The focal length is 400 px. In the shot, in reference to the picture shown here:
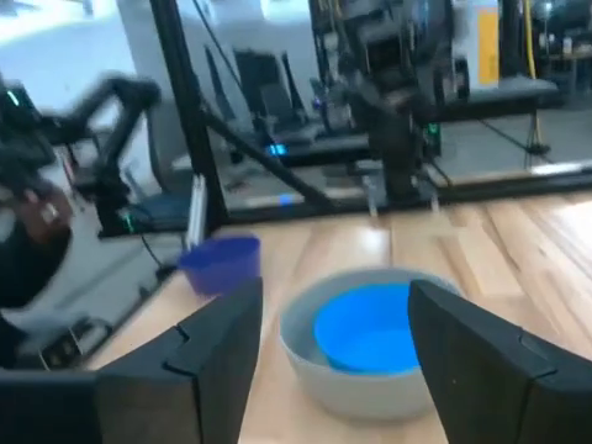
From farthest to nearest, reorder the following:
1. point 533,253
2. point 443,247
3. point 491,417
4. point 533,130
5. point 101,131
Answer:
point 533,130, point 101,131, point 443,247, point 533,253, point 491,417

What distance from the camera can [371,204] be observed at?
2.314 feet

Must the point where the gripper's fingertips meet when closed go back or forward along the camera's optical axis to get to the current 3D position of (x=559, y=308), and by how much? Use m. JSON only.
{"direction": "forward", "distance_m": 0.269}

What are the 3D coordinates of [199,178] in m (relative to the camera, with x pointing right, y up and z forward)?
(-0.180, 0.082, 0.754)

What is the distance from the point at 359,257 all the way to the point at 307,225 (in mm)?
179

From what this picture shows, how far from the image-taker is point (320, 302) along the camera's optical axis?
0.395m

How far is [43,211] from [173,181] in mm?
1984

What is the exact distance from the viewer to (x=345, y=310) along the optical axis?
37.9 centimetres

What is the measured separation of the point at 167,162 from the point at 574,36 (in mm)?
4083

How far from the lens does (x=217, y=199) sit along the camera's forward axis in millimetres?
769

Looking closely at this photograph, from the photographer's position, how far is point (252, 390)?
351mm

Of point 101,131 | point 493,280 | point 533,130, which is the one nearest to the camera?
point 493,280

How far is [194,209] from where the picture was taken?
73.1 centimetres

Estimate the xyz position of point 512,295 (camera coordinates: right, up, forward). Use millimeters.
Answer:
(228, -77, 413)

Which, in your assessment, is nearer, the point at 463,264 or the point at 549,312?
the point at 549,312

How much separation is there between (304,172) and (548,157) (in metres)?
0.721

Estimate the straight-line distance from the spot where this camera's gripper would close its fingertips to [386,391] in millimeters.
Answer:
197

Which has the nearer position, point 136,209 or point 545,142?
point 136,209

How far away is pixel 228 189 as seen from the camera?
2.597 feet

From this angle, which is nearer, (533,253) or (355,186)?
(533,253)

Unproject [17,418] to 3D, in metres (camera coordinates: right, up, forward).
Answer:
(-0.024, -0.017, 0.035)

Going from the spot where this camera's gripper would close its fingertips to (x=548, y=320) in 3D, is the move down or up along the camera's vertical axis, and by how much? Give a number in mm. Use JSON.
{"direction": "down", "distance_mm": 73}

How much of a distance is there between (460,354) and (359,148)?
1022 millimetres

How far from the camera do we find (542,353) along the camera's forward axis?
0.064 metres

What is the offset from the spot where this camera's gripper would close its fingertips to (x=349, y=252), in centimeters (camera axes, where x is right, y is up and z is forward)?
(6.6, -2.5, 47.6)

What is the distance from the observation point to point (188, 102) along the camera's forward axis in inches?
27.98

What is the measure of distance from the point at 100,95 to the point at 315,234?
0.474m
